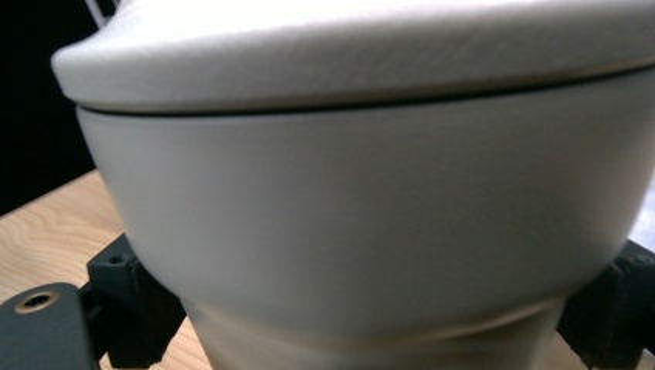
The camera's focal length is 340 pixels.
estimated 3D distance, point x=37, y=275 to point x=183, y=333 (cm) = 17.0
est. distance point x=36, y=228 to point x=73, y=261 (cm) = 10.1
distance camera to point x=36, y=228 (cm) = 34.0
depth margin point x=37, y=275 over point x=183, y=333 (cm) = 7.4
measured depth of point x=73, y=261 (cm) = 28.2
